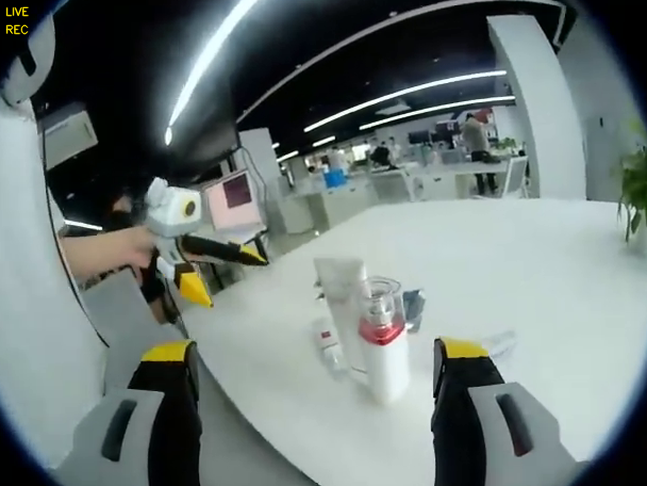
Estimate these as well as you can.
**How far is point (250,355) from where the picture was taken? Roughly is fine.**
About 37 centimetres.

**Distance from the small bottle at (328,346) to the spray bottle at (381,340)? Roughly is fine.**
About 16 centimetres.

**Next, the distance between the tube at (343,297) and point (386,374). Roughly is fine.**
About 9 centimetres.

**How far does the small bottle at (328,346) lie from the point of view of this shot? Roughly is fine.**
About 32 centimetres.

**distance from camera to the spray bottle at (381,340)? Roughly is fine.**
About 18 centimetres.

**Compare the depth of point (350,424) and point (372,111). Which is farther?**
Point (372,111).

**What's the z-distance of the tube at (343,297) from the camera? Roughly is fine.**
About 22 centimetres.

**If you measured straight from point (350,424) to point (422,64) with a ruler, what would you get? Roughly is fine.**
About 487 centimetres.

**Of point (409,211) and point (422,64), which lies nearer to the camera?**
Point (409,211).

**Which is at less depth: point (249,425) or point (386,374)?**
Point (386,374).

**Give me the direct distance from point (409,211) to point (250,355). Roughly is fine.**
About 93 centimetres.

